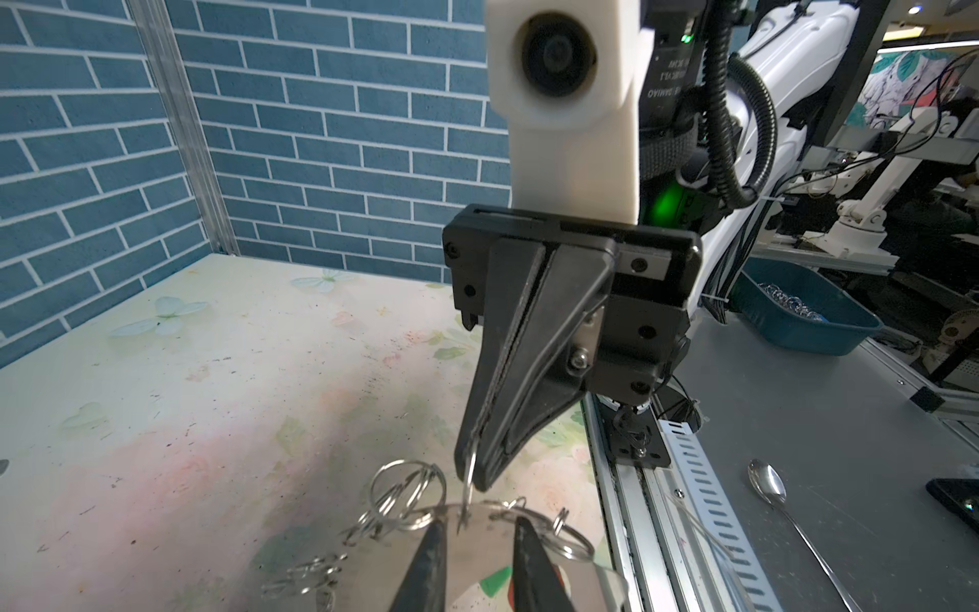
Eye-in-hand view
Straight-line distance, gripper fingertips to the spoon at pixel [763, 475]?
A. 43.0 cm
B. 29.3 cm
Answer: A
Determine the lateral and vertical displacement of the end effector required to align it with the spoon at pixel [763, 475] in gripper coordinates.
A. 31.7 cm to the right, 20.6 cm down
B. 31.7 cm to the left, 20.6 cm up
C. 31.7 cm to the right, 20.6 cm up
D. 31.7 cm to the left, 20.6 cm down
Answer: A
